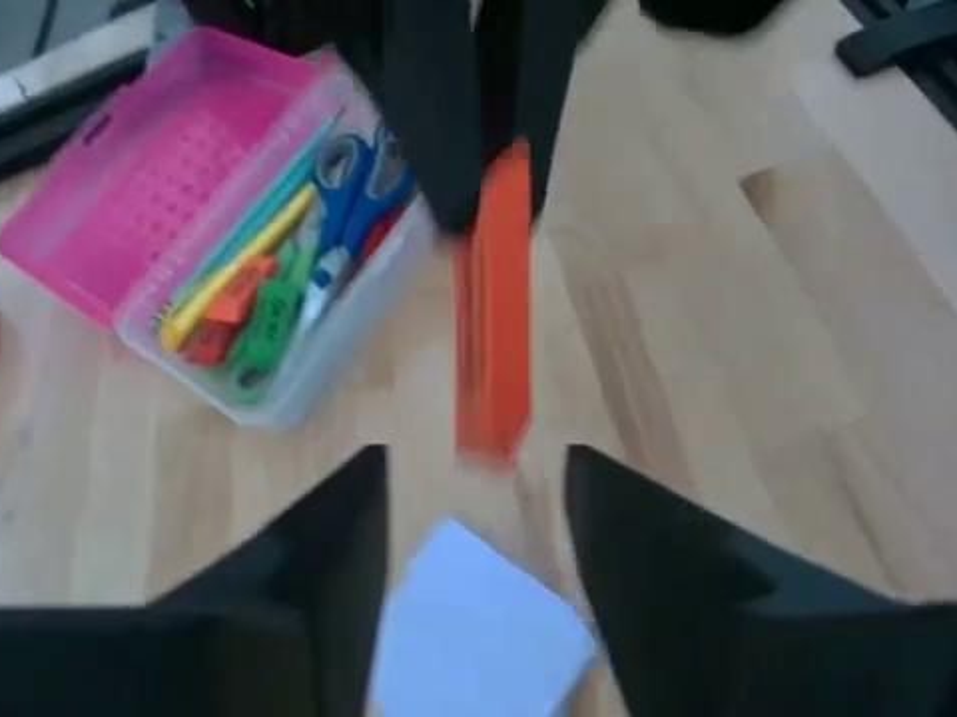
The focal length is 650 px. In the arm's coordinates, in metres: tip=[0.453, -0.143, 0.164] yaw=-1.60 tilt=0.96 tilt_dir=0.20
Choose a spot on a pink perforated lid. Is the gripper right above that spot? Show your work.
Pink perforated lid: at (148, 170)
Where the gripper would land: (480, 476)
Error right in the picture ≈ -0.254 m
Error up in the picture ≈ 0.318 m
Picture right, in the arm's axes = (cos(yaw), sin(yaw)) = (cos(-1.60), sin(-1.60)) = (-0.029, -1.000)
Picture up, in the arm's axes = (-sin(yaw), cos(yaw)) = (1.000, -0.029)
Move = error right × picture right + error up × picture up = -0.254 × (-0.029, -1.000) + 0.318 × (1.000, -0.029) = (0.325, 0.245) m
Target = tip + move = (0.453, -0.143) + (0.325, 0.245) = (0.778, 0.102) m
Length of the move = √(0.325² + 0.245²) = 0.407 m
Lined up (within 0.02 m)? 0.407 ≥ 0.02, so no
